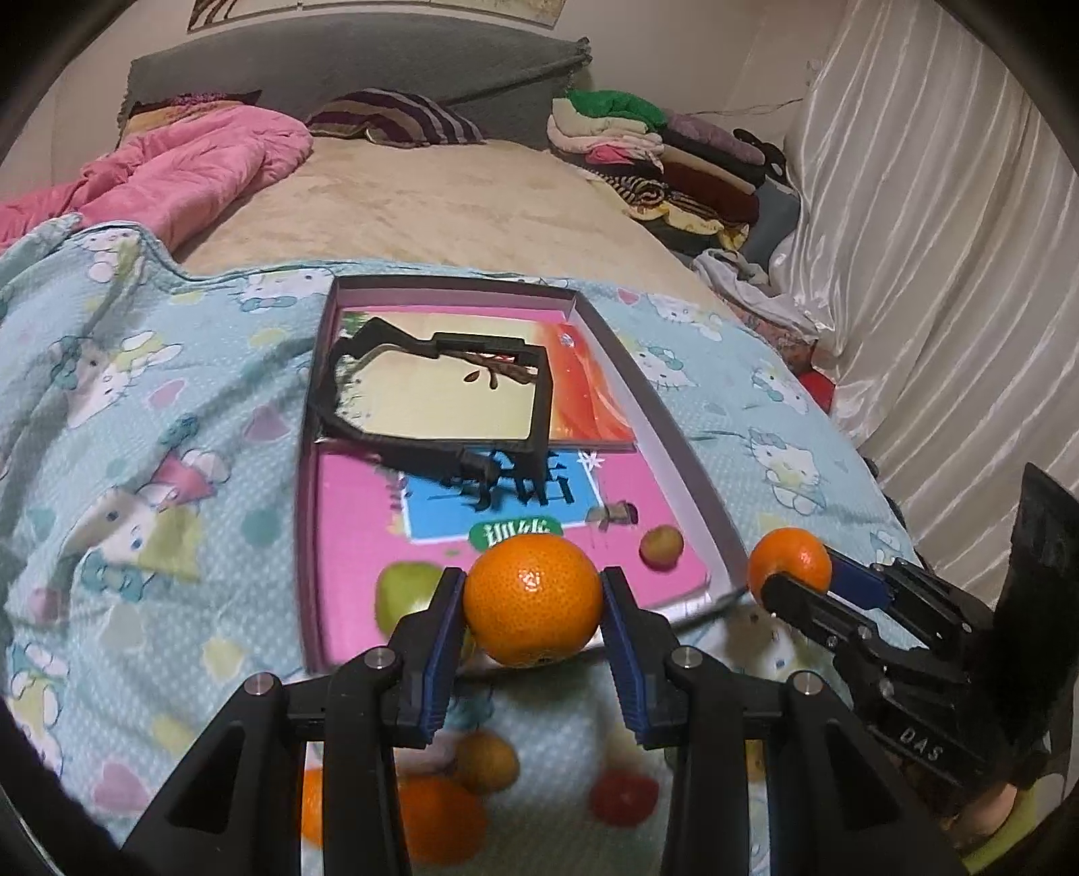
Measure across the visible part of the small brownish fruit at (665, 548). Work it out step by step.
Real span: about 2.6 cm
Edges: (638, 548), (684, 548)
Span in the image = 684 - 638 = 46 px
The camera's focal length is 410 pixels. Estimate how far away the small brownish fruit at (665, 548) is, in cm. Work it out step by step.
Depth = focal length * real span / span in the image = 410 * 2.6 / 46 = 23.2 cm
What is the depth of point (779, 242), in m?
1.350
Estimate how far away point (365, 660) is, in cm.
7.6
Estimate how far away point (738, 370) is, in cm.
42.3
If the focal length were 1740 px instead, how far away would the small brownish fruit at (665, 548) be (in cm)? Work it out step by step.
Depth = focal length * real span / span in the image = 1740 * 2.6 / 46 = 98.3 cm
